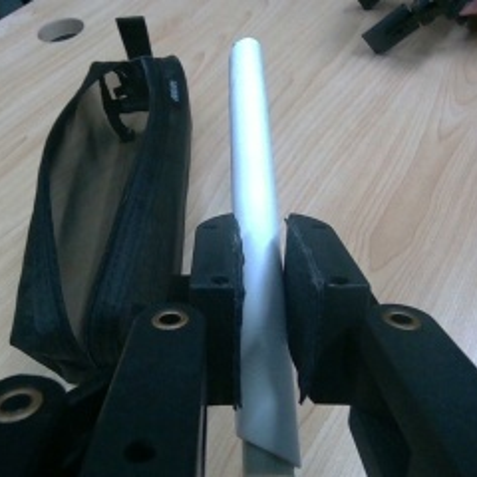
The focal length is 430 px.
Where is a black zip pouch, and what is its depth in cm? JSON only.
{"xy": [102, 263], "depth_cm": 18.1}
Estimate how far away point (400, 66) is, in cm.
36.3
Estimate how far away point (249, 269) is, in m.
0.10
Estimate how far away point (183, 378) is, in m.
0.06
